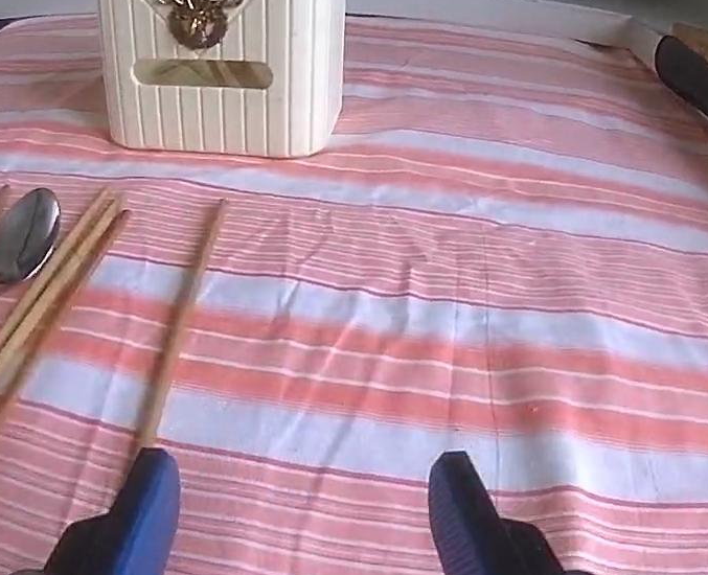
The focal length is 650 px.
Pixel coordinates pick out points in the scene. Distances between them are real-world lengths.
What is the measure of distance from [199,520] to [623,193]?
0.351 metres

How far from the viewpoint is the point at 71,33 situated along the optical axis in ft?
2.332

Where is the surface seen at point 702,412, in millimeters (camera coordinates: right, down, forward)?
(155, 54, 252)

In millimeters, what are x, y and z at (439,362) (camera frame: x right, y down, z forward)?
(37, 32, 272)

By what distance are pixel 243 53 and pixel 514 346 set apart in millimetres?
247

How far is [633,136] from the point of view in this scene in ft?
1.674

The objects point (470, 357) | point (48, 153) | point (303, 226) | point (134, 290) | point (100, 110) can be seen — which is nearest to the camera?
point (470, 357)

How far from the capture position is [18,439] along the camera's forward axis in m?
0.215

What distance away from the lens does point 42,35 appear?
2.344 feet

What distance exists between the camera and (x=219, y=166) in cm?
40.5

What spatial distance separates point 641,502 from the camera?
21.3cm

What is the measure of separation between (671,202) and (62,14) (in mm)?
814

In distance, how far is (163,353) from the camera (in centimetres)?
26.4

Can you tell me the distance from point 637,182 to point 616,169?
0.064 feet

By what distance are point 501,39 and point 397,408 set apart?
2.057 ft

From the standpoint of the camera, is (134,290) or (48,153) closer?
(134,290)

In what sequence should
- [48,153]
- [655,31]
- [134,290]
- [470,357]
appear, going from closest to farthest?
[470,357]
[134,290]
[48,153]
[655,31]

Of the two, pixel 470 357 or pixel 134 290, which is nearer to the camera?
pixel 470 357

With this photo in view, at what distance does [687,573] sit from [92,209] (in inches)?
13.53

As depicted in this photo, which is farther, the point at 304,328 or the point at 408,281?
the point at 408,281

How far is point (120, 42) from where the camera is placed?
1.268ft

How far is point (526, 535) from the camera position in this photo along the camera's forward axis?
0.293ft

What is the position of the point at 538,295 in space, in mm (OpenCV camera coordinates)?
(93, 4, 316)
